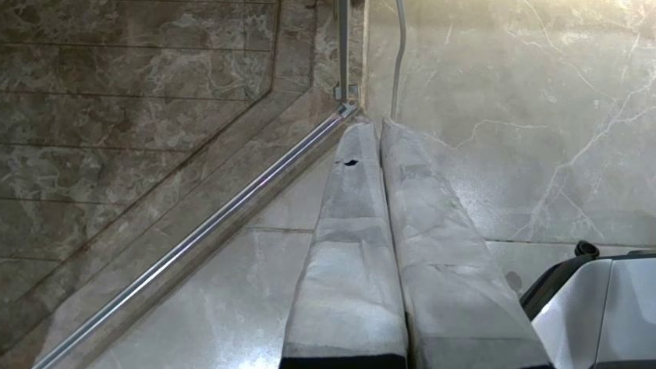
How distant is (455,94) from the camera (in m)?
0.71

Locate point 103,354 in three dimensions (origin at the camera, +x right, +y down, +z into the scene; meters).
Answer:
(-0.282, 0.212, 0.645)

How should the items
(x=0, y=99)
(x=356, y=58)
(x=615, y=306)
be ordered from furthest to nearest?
1. (x=0, y=99)
2. (x=356, y=58)
3. (x=615, y=306)

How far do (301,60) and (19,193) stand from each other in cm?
41.3

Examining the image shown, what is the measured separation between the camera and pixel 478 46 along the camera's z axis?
2.383 feet

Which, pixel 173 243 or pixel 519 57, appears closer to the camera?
pixel 173 243

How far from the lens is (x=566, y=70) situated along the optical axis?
2.358 feet

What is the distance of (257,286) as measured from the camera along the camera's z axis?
66.3 centimetres

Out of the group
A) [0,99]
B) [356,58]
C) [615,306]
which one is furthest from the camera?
[0,99]

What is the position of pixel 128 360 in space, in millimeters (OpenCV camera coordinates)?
(-250, 219, 644)

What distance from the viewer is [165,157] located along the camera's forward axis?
2.226 feet

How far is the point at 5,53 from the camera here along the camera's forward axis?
0.71 meters

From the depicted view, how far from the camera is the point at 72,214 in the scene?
661mm

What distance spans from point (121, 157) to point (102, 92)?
9.9 centimetres

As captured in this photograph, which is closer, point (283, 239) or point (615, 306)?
point (615, 306)

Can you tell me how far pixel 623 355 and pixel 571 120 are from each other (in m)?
0.37

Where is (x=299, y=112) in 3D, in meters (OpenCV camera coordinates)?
(-0.040, -0.098, 0.686)

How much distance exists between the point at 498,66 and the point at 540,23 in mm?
98

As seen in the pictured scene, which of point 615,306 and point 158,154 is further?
point 158,154

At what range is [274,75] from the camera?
2.308 feet

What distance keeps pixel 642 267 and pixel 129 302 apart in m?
0.55

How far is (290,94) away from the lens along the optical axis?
0.70 m

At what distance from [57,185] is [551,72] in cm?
69.8
